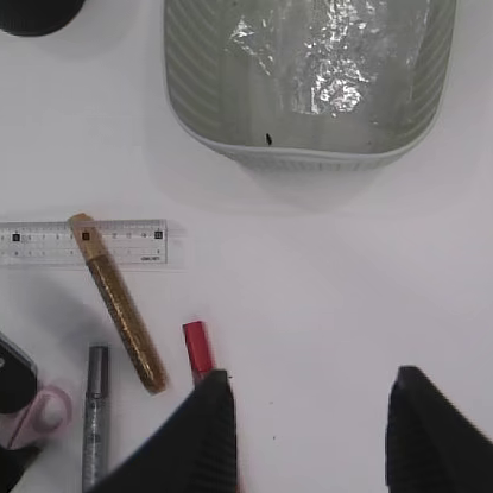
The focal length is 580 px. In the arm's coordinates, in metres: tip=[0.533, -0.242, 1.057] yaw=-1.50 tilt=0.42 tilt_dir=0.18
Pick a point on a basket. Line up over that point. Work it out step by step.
Basket: pixel (220, 94)
Where the gripper would land: (320, 295)
Gap right in the image: about -0.067 m
Gap up in the image: about 0.137 m
Image right, in the arm's axes = (cos(yaw), sin(yaw)) = (cos(-1.50), sin(-1.50)) = (0.071, -0.997)
Image up, in the arm's axes = (-sin(yaw), cos(yaw)) = (0.997, 0.071)
Move = gap right * image right + gap up * image up = -0.067 * (0.071, -0.997) + 0.137 * (0.997, 0.071) = (0.132, 0.077) m
New position = tip + move = (0.533, -0.242) + (0.132, 0.077) = (0.665, -0.165) m
Distance to move = sqrt(0.132^2 + 0.077^2) = 0.153 m
Lined up before moving (within 0.02 m)? 0.153 >= 0.02, so no
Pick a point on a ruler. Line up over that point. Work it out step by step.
Ruler: pixel (136, 242)
Where the gripper would land: (320, 295)
Gap right in the image: about -0.125 m
Gap up in the image: about 0.036 m
Image right, in the arm's axes = (cos(yaw), sin(yaw)) = (cos(-1.50), sin(-1.50)) = (0.071, -0.997)
Image up, in the arm's axes = (-sin(yaw), cos(yaw)) = (0.997, 0.071)
Move = gap right * image right + gap up * image up = -0.125 * (0.071, -0.997) + 0.036 * (0.997, 0.071) = (0.027, 0.127) m
New position = tip + move = (0.533, -0.242) + (0.027, 0.127) = (0.560, -0.115) m
Distance to move = sqrt(0.027^2 + 0.127^2) = 0.130 m
Lined up before moving (within 0.02 m)? 0.130 >= 0.02, so no
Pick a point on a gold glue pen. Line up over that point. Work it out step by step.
Gold glue pen: pixel (138, 343)
Where the gripper would land: (320, 295)
Gap right in the image: about -0.117 m
Gap up in the image: about -0.030 m
Image right, in the arm's axes = (cos(yaw), sin(yaw)) = (cos(-1.50), sin(-1.50)) = (0.071, -0.997)
Image up, in the arm's axes = (-sin(yaw), cos(yaw)) = (0.997, 0.071)
Move = gap right * image right + gap up * image up = -0.117 * (0.071, -0.997) + (-0.030) * (0.997, 0.071) = (-0.038, 0.115) m
New position = tip + move = (0.533, -0.242) + (-0.038, 0.115) = (0.495, -0.127) m
Distance to move = sqrt((-0.038)^2 + 0.115^2) = 0.121 m
Lined up before moving (within 0.02 m)? 0.121 >= 0.02, so no
